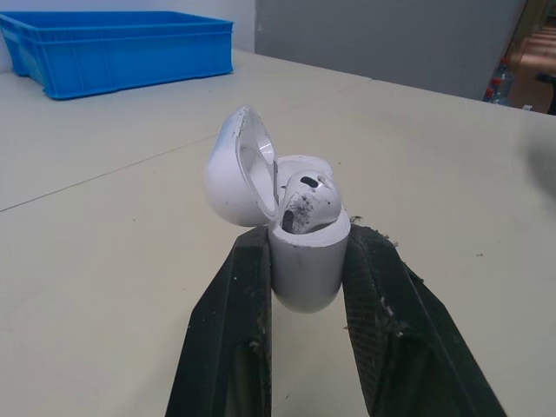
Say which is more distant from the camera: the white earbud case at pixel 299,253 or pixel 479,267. The farther one is pixel 479,267.
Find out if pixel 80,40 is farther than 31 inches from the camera No
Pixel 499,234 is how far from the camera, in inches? Depth: 9.1 inches.
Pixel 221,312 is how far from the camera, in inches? Approximately 2.5 inches.
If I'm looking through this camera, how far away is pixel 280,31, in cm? I'd say 84.5 centimeters.
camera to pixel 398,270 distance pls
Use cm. Looks like 6.9 centimeters.
